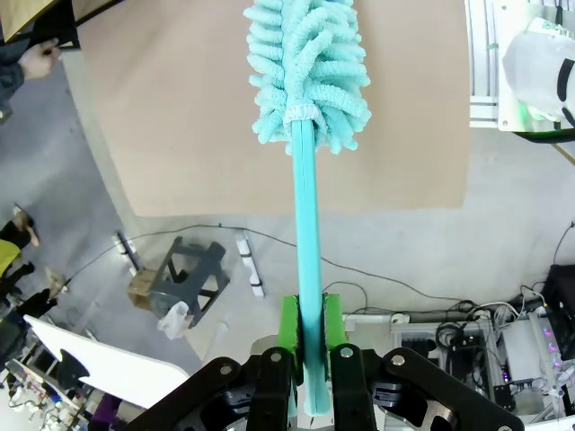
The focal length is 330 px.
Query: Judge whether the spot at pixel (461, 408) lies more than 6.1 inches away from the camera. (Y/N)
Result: N
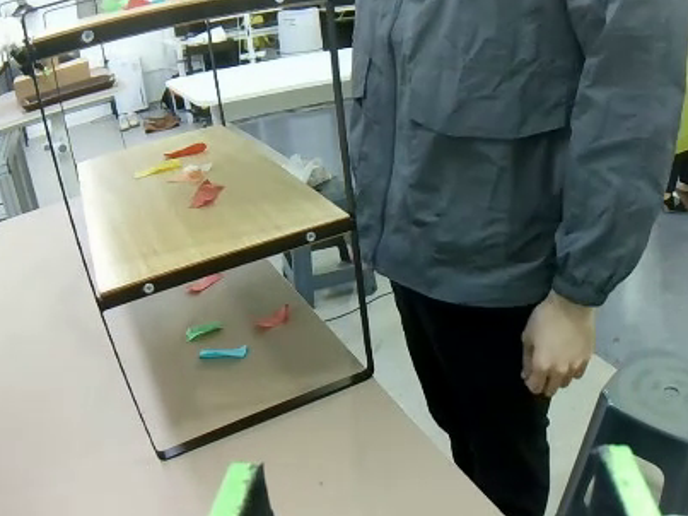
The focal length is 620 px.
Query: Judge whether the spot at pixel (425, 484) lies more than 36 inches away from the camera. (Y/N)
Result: N
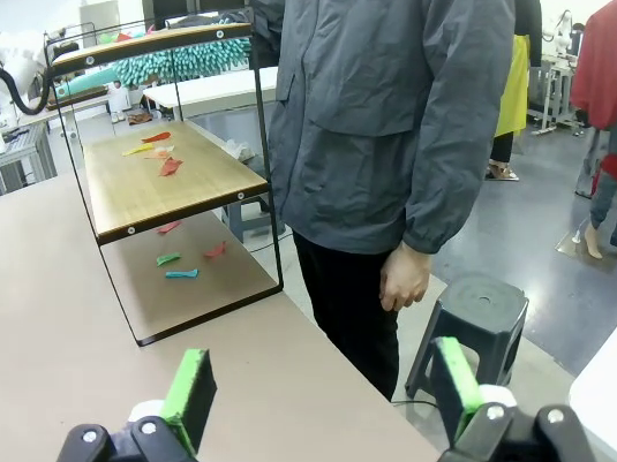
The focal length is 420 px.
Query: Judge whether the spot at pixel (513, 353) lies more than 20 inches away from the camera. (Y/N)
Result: Y
